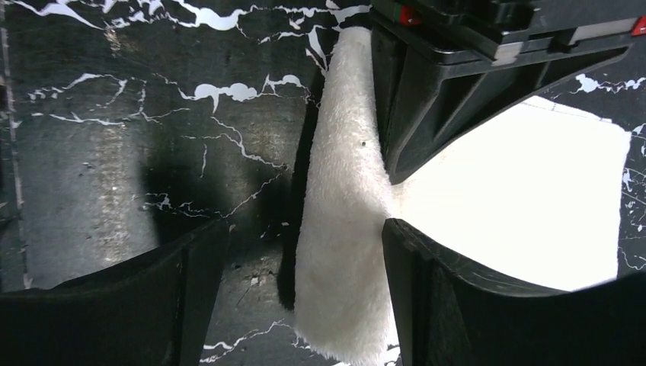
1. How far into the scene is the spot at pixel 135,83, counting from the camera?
145 millimeters
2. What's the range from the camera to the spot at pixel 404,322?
118 millimeters
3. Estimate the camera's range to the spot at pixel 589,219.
265 millimeters
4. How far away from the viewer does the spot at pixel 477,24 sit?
101 millimeters
